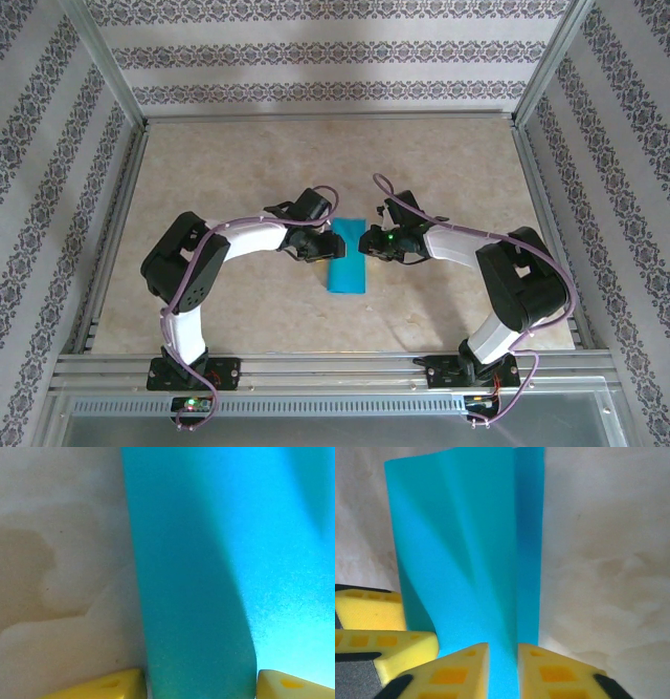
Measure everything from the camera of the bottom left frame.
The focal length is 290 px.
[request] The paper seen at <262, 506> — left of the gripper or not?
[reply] no
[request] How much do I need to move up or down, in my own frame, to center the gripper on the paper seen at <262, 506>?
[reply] up by 5.1 cm
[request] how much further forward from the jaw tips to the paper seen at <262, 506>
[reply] 2.4 cm
